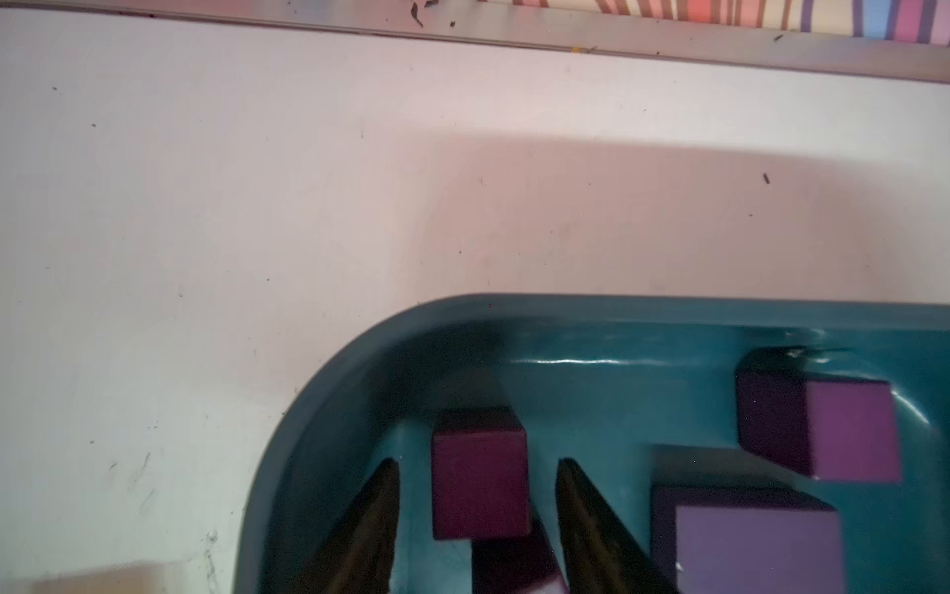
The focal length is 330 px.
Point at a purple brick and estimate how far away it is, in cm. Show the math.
Location: (480, 440)
Edge pixels: (432, 475), (527, 472)
Apparent span = √((527 - 432)² + (475 - 472)²) = 95 px
Actual span ≈ 3.0 cm
Depth = focal length × actual span / apparent span = 330 × 3.0 / 95 = 10.4 cm
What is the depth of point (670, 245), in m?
0.140
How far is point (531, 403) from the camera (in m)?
0.129
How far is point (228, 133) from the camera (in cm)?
14.0
